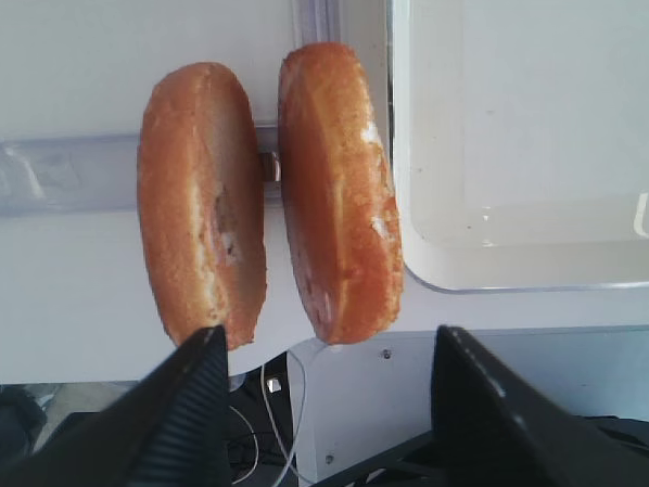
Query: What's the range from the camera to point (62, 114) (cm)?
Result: Roughly 22.4 cm.
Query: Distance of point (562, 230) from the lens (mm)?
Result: Roughly 236 mm.
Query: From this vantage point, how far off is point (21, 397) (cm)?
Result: Roughly 115.2 cm.
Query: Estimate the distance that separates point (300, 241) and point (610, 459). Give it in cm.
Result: Roughly 12.5 cm.
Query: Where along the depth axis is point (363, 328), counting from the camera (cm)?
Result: Roughly 15.2 cm.
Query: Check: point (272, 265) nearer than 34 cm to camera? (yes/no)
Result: Yes.
